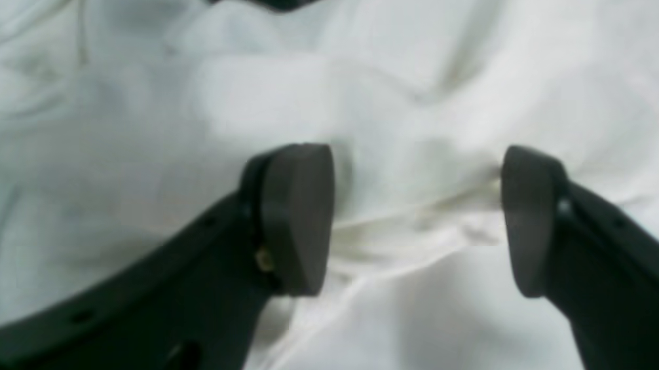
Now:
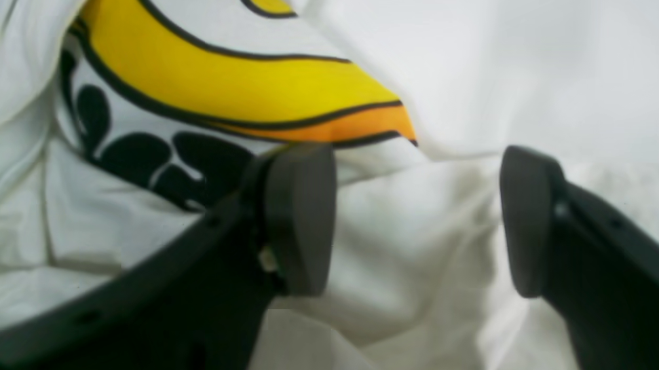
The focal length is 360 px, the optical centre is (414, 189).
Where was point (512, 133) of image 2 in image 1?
[513, 3]
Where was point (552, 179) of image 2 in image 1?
on the gripper
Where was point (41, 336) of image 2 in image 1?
on the gripper
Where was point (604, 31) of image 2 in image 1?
out of view
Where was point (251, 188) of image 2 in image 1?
on the gripper
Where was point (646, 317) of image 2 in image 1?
on the gripper
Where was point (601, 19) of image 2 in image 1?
out of view
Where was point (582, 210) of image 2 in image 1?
on the gripper
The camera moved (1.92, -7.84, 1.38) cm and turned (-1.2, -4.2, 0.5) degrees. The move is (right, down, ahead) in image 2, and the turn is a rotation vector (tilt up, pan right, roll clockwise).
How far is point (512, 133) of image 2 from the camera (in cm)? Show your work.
Same point in image 1: (513, 3)
Lens distortion: small
With the camera's turn undone = (513, 3) rotated by (1.2, 4.2, -0.5) degrees = (542, -12)
Disparity in y = -12 − 133 = -145 px
Pixels from centre = -12 − 189 = -201 px
Depth = (focal length × move down − pixels from centre × move ahead) / disparity = (360 × (-7.84) − (-201) × 1.38) / (-145) = (-2822.4 − (-277.38)) / (-145) = -2545.02 / (-145) = 17.6 cm
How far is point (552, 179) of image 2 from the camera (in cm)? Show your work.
Same point in image 1: it moves with the camera, so can't triangulate
Depth ≈ 8.4 cm
